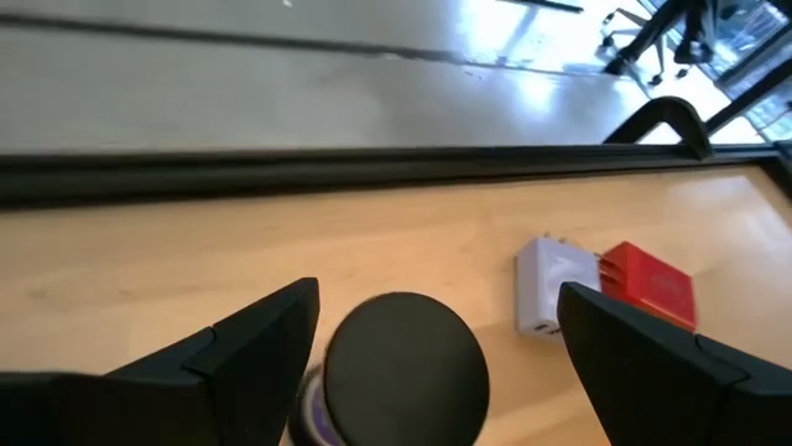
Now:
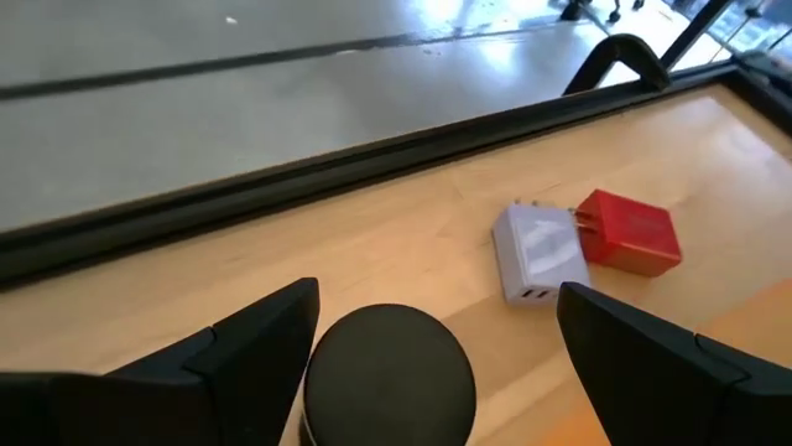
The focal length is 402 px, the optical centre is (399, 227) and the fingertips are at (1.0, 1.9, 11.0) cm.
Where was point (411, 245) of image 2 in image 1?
[434, 255]
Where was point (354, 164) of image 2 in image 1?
[392, 164]
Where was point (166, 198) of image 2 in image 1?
[187, 157]
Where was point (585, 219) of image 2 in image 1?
[608, 268]
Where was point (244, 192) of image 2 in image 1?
[273, 167]
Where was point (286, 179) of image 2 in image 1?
[320, 163]
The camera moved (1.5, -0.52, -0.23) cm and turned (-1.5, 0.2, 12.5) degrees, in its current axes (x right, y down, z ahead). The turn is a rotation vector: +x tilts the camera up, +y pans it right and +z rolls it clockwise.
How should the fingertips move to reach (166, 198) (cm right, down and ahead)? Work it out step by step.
Same point in image 1: (187, 157)
Lens distortion: small
With the camera's turn undone = (187, 157) rotated by (1.5, -0.2, -12.5) degrees = (173, 194)
Disparity in x = 173 - 166 = 7 px, too small to triangulate
Estimated depth: about 20.9 cm
Right of the camera = (x - centre x) * depth / focal length = (166 - 399) * 20.9 / 402 = -12.1 cm
Down from the camera = (y - centre y) * depth / focal length = (198 - 227) * 20.9 / 402 = -1.5 cm
Offset = (right, down, depth) - fingertips = (-12.1, -1.5, 20.9) - (1.0, 1.9, 11.0) = (-13.1, -3.4, 9.9) cm
Between the fingers? no
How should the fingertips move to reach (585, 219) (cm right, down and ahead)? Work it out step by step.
Same point in image 1: (608, 268)
Lens distortion: small
With the camera's turn undone = (608, 268) rotated by (1.5, -0.2, -12.5) degrees = (609, 212)
Disparity in x = 609 - 585 = 24 px
Pixels from centre = 609 - 399 = 210 px
Depth = (focal length * move right - pixels from centre * move ahead) / disparity = (402 * 1.5 - 210 * (-0.23)) / 24 = (603 - (-48.3)) / 24 = 651.3 / 24 = 27.1 cm
Right of the camera = (x - centre x) * depth / focal length = (585 - 399) * 27.1 / 402 = 12.5 cm
Down from the camera = (y - centre y) * depth / focal length = (219 - 227) * 27.1 / 402 = -0.5 cm
Offset = (right, down, depth) - fingertips = (12.5, -0.5, 27.1) - (1.0, 1.9, 11.0) = (11.5, -2.4, 16.1) cm
Between the fingers? no
